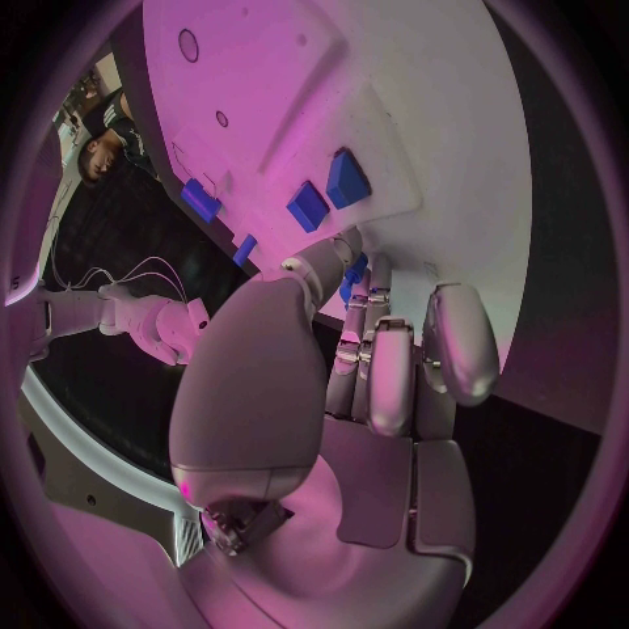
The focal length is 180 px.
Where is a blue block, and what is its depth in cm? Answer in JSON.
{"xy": [307, 206], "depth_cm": 10.1}
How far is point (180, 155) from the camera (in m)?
0.13
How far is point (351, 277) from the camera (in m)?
0.13
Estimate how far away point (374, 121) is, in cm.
5.3
